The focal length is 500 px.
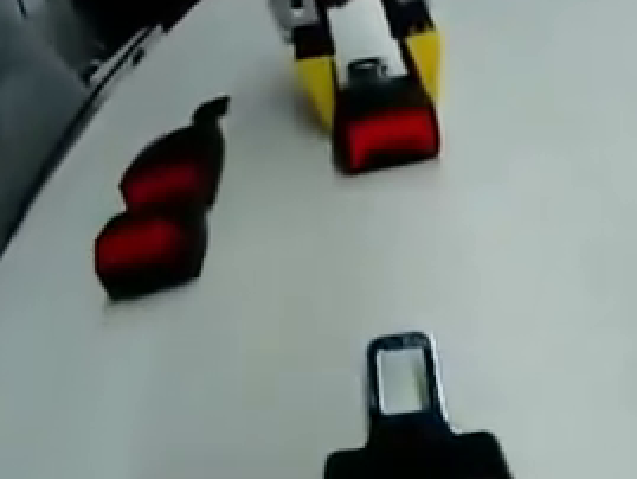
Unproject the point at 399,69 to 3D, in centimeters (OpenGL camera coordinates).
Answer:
(5.5, 12.7, -35.5)

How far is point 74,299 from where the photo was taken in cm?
24.2

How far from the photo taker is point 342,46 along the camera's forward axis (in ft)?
1.40

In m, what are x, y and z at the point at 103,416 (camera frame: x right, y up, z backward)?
(-0.089, -0.066, -0.179)

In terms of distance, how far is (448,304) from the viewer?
176 millimetres

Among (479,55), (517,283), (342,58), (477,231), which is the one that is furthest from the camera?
(342,58)

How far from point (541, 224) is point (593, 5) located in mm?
384

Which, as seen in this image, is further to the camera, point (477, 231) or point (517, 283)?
point (477, 231)

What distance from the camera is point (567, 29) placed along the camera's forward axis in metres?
0.38

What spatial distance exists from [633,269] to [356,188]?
0.441 ft

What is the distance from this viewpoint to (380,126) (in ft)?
0.77

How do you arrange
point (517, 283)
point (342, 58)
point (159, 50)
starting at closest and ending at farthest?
point (517, 283) → point (342, 58) → point (159, 50)

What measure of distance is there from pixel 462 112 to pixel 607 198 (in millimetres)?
110

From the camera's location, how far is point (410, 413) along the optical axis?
5.33 inches

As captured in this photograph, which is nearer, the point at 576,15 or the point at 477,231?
the point at 477,231

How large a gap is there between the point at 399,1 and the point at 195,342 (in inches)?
8.47

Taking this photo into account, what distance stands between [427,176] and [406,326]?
0.09 metres

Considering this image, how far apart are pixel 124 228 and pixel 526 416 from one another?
179mm

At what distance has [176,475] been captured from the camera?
0.497 ft

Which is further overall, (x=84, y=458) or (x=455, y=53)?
(x=455, y=53)

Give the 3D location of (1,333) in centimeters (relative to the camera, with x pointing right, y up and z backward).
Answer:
(-18.5, -4.5, -24.2)

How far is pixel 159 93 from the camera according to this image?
455mm

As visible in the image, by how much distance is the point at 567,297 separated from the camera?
0.17 metres
